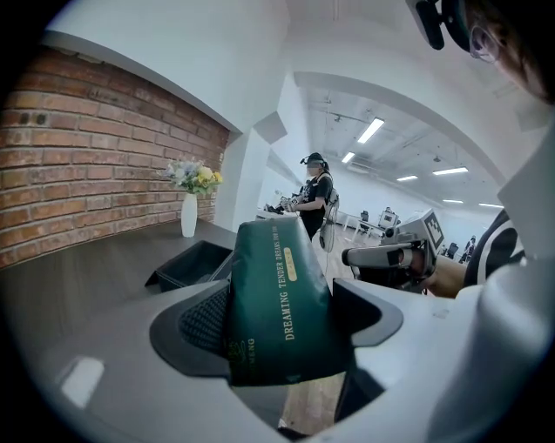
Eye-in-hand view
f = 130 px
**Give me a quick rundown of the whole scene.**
A fisheye view from a gripper shows its jaws around a dark green package with gold lettering. On the left there's a dark tabletop with a black tray and a white vase of flowers by a brick wall. Behind is a bright white room with ceiling lights, a person in dark clothes and a cap standing in the middle, and part of another person at the right edge.

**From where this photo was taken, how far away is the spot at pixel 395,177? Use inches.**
162 inches

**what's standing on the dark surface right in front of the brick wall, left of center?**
a white vase of flowers

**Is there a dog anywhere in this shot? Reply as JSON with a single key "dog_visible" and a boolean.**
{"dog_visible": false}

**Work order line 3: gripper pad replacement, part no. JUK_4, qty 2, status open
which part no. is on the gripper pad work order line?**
The part number is JUK_4.

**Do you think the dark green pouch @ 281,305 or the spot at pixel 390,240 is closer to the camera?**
the dark green pouch @ 281,305

